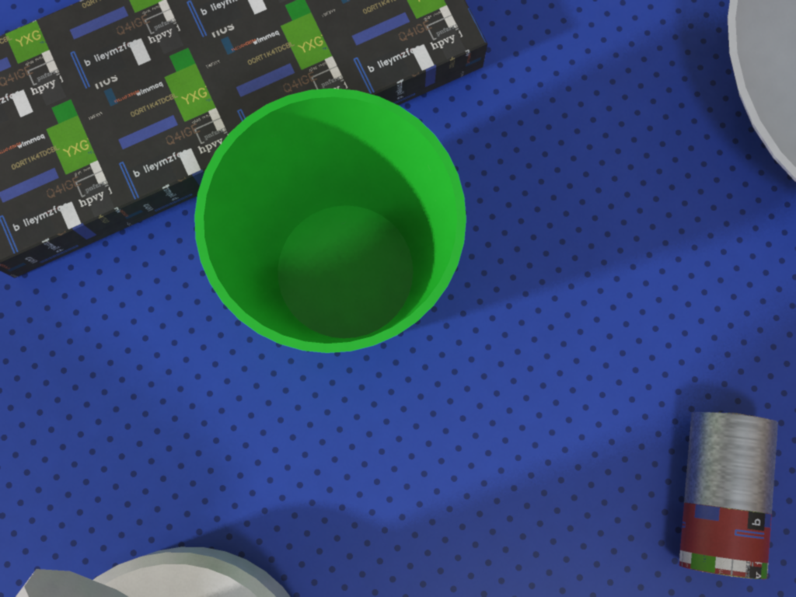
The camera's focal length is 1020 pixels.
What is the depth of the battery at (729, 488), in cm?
38.2
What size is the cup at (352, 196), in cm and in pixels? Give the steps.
Physical size ≈ 9.0 cm
Opposite edges: (235, 315), (424, 125)
Size in pixels = √((424 − 235)² + (315 − 125)²) = 268 px
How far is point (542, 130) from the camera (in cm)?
44.5
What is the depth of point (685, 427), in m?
0.424
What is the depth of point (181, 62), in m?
0.422
